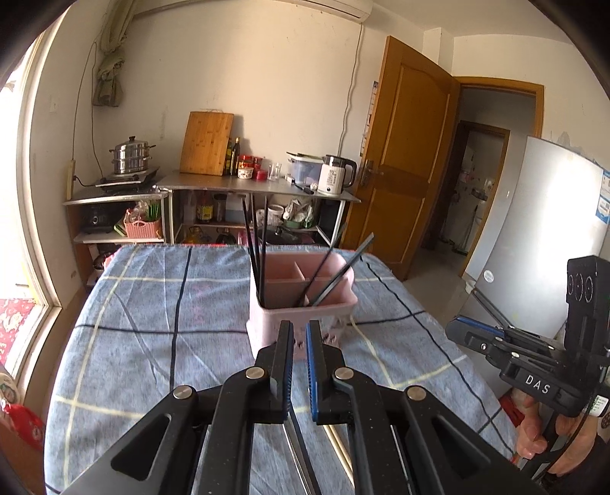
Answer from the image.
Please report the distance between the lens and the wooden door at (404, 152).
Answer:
55.2 inches
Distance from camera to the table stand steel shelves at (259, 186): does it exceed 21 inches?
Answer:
yes
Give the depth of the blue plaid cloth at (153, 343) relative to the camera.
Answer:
12.1 inches
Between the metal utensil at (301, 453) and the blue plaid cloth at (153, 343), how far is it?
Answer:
10.9 inches
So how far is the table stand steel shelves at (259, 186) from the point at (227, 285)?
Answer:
37.7 inches
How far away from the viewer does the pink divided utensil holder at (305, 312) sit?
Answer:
12.0 inches
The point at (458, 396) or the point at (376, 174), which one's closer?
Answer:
the point at (458, 396)
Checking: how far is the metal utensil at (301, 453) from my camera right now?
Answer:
8.7 inches
